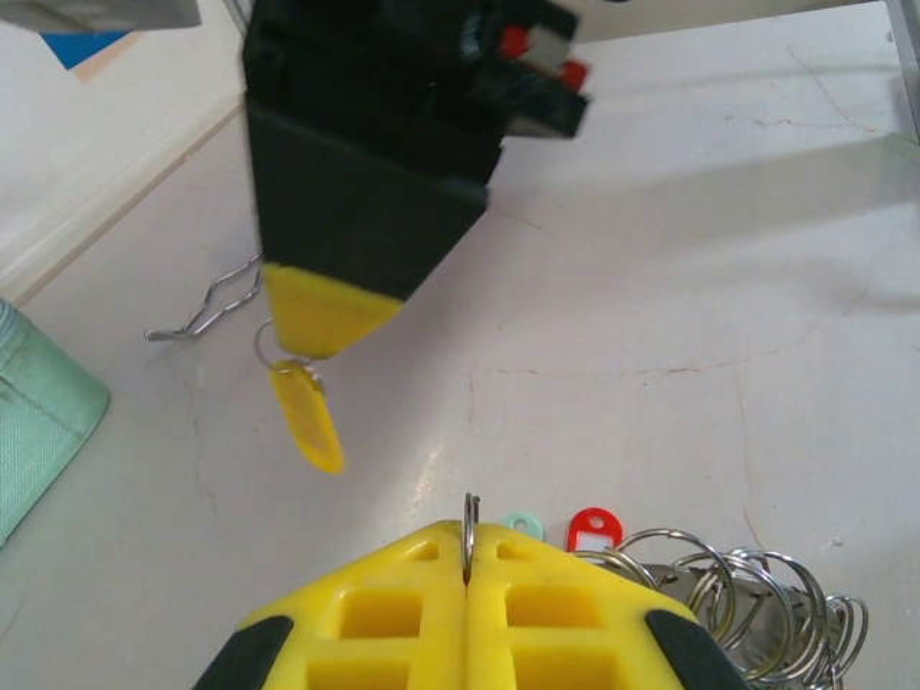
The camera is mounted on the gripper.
Query: Under 200 mm from my fingertips to the yellow-tagged key? (yes/no)
Result: yes
